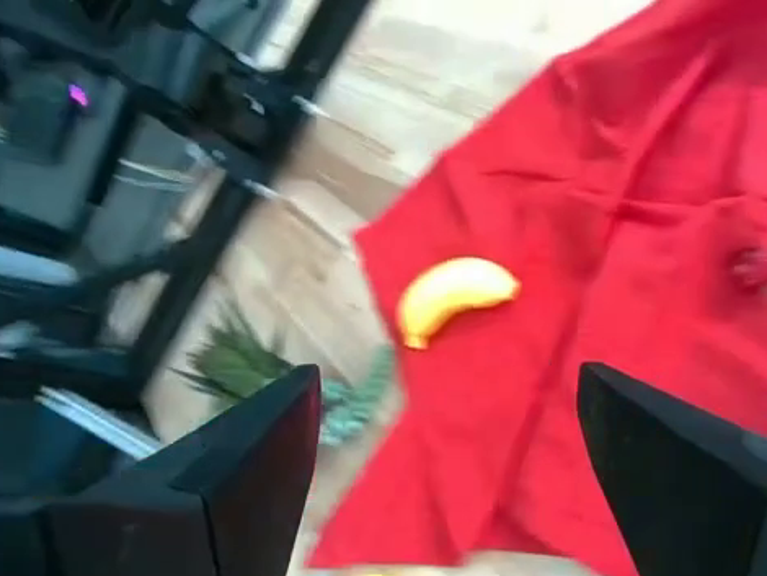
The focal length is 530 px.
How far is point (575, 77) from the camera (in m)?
0.384
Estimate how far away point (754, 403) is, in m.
0.265
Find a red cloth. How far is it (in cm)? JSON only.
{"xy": [682, 185], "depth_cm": 30.5}
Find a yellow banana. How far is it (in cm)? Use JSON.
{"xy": [465, 284], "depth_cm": 36.7}
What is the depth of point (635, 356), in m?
0.292
